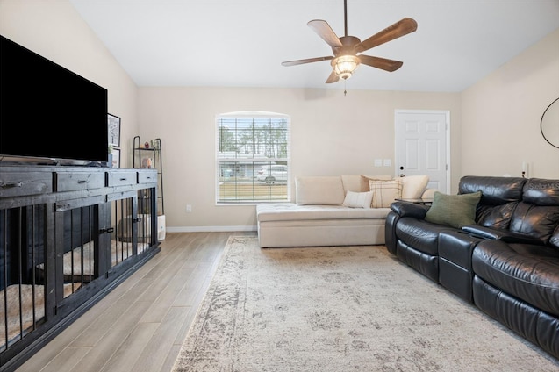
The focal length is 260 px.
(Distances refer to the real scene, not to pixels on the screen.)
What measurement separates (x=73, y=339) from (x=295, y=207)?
286 cm

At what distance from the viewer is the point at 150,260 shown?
312cm

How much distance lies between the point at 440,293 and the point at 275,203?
269 cm

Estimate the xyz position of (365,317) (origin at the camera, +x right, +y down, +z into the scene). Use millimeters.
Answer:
(593, 905, 1824)

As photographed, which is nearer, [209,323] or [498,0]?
[209,323]

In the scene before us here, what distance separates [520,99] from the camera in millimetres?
3816

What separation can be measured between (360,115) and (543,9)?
8.12ft

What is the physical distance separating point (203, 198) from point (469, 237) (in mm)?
3792

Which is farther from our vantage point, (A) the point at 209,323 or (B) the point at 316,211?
(B) the point at 316,211

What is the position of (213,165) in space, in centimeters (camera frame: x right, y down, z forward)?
(-114, -36, 460)

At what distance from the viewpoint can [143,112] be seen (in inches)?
177

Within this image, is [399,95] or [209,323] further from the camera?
[399,95]

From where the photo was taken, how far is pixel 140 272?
273 centimetres

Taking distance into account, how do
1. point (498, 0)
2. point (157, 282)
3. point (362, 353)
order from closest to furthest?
point (362, 353) → point (157, 282) → point (498, 0)

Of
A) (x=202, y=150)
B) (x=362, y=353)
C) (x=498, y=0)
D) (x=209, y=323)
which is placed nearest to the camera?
(x=362, y=353)

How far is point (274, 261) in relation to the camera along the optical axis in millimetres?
3017

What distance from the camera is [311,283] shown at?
94.4 inches

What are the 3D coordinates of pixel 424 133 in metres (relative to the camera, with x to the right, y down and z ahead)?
(2.67, -0.96, 4.88)

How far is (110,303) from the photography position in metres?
2.09

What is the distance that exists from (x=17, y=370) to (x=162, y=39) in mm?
3578

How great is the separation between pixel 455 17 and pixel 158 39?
3732 millimetres

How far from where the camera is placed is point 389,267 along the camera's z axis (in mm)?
2816

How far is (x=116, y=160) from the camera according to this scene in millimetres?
3774
